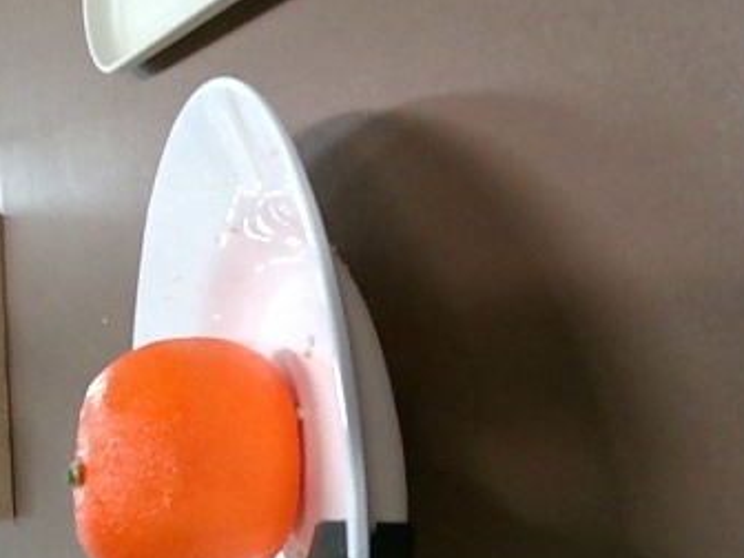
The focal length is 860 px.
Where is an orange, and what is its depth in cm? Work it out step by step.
Location: (187, 472)
Endpoints: (71, 468), (300, 468)
Size in the image = 300 - 71 = 229 px
Real size: about 5.8 cm
Distance = focal length * real size / size in the image = 860 * 5.8 / 229 = 21.8 cm
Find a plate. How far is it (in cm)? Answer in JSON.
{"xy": [240, 266], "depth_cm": 26.2}
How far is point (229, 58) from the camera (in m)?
0.310
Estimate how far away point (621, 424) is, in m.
0.175
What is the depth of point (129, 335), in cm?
41.6
